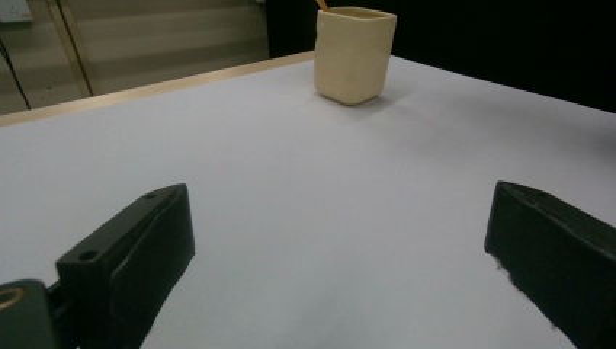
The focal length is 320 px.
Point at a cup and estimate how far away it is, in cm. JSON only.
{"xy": [356, 29], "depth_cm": 37.0}
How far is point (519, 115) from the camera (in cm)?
43.9
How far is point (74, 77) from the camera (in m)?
1.229
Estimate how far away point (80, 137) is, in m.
0.326
